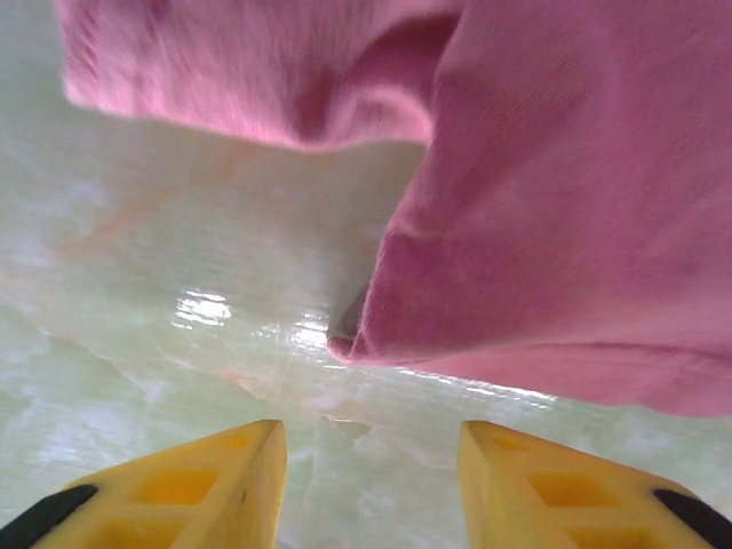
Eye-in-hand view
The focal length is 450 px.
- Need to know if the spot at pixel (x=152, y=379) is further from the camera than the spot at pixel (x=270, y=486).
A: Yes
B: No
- A
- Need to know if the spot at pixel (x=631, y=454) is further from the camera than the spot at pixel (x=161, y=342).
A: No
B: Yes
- B
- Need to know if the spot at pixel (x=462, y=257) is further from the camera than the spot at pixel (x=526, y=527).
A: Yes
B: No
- A
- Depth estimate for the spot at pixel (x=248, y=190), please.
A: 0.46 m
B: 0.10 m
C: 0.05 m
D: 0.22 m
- B
